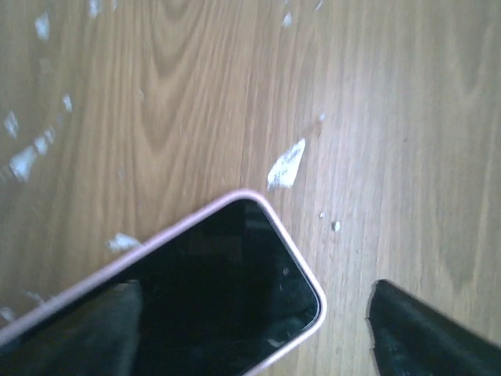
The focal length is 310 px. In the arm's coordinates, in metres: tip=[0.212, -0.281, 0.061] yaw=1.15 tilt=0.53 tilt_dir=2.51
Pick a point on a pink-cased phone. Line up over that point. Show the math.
Pink-cased phone: pixel (204, 291)
Where the gripper would land: (239, 273)
Gap right in the picture ≈ -0.016 m
Gap up in the picture ≈ -0.007 m
Picture right, in the arm's axes = (cos(yaw), sin(yaw)) = (cos(1.15), sin(1.15)) = (0.408, 0.913)
Picture up, in the arm's axes = (-sin(yaw), cos(yaw)) = (-0.913, 0.408)
Move = gap right × picture right + gap up × picture up = -0.016 × (0.408, 0.913) + (-0.007) × (-0.913, 0.408) = (0.000, -0.017) m
Goal = tip + move = (0.212, -0.281) + (0.000, -0.017) = (0.212, -0.298) m
Distance to move = √(0.000² + (-0.017)²) = 0.017 m
Already lined up (within 0.02 m)? 0.017 < 0.02, so yes
